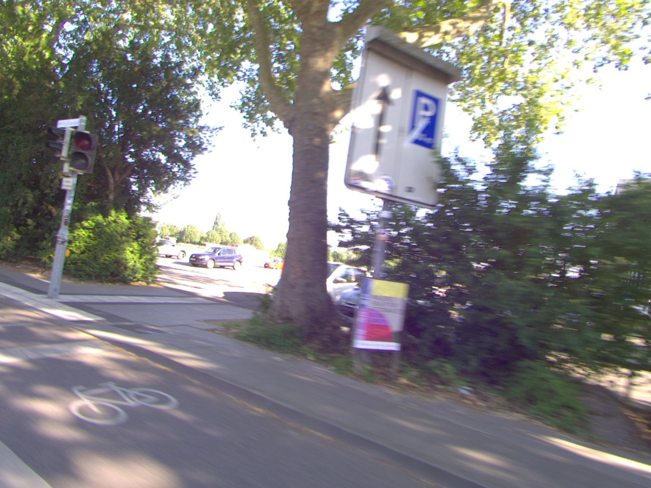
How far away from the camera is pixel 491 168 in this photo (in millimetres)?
4922

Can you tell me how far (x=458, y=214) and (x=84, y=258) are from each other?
416 inches

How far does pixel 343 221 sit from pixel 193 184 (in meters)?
7.61

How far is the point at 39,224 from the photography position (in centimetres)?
1245

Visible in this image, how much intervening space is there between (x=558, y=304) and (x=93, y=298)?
29.6 ft

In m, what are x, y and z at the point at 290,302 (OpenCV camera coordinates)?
(-0.55, 0.92, 6.49)

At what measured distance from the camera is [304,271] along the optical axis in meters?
6.50

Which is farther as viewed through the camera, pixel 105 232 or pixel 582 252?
pixel 105 232

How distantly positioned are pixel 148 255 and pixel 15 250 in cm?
353

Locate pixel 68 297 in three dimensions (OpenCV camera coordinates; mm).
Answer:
(-5387, 1091, 8763)

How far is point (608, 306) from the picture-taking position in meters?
4.91

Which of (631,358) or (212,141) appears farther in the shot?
(212,141)

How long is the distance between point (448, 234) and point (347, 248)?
1525 millimetres

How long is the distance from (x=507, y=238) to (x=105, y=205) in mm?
11461

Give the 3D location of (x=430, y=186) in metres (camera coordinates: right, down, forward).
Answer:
(1.47, -0.77, 5.51)

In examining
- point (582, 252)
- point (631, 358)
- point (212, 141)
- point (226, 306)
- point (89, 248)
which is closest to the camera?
point (582, 252)

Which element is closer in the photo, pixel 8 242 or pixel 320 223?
pixel 320 223

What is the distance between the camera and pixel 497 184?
505cm

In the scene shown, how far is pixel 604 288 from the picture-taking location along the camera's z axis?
16.9ft

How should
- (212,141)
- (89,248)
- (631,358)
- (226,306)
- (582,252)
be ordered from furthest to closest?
(212,141) → (89,248) → (226,306) → (631,358) → (582,252)

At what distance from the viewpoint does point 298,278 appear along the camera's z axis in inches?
255

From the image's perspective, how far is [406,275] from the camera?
6925 mm

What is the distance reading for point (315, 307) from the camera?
652 centimetres
